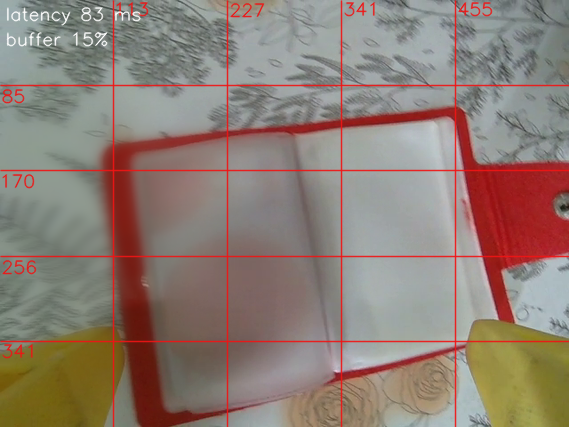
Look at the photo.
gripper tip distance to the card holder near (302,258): 4.8cm.
